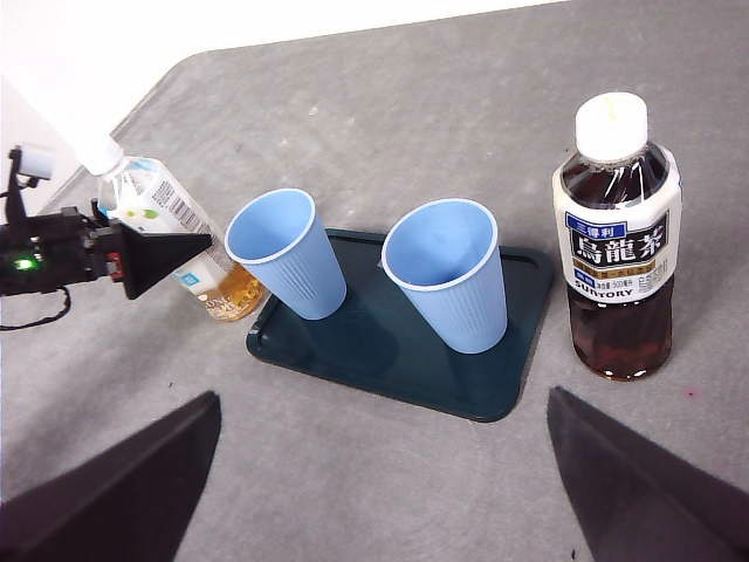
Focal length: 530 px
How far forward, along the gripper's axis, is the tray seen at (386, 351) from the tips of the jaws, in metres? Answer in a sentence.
The fingertips would draw level with the tray seen at (386, 351) after a forward move of 0.293 m.
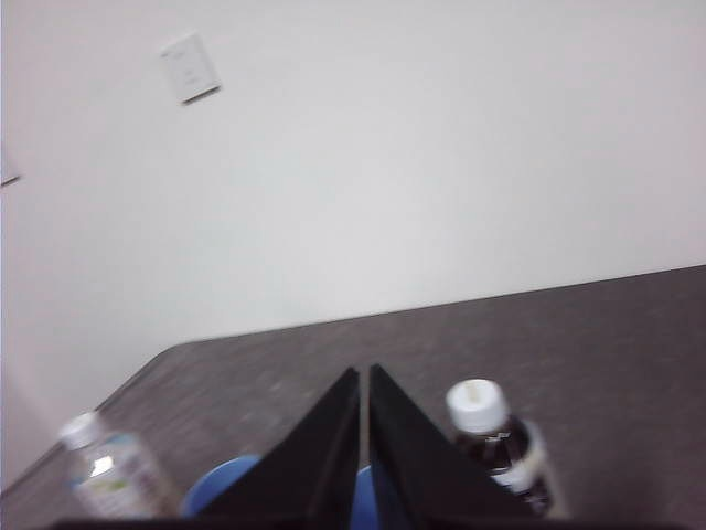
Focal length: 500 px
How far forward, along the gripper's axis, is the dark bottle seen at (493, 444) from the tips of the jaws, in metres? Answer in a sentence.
The fingertips would draw level with the dark bottle seen at (493, 444) after a forward move of 0.131 m.
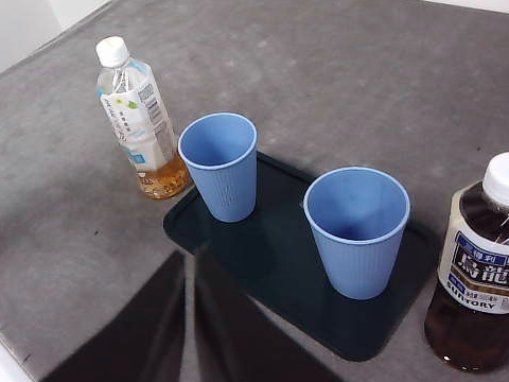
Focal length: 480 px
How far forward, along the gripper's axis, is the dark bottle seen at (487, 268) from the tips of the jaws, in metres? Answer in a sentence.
The fingertips would draw level with the dark bottle seen at (487, 268) after a forward move of 0.152 m.
